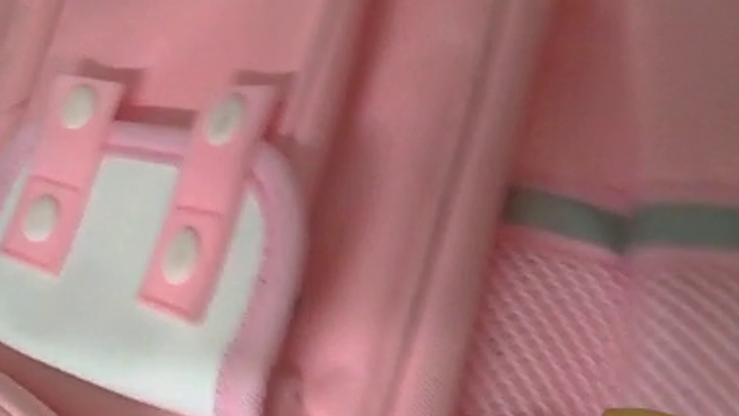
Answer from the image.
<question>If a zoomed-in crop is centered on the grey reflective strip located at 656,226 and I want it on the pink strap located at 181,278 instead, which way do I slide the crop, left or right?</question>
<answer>left</answer>
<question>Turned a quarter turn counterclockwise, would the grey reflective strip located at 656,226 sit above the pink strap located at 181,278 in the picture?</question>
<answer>yes</answer>
